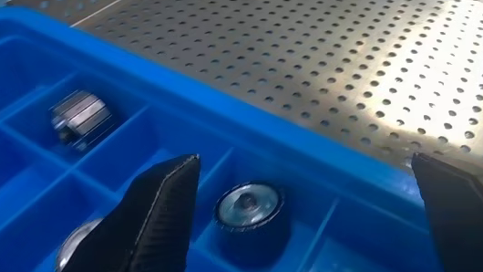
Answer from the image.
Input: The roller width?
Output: 1.4 inches
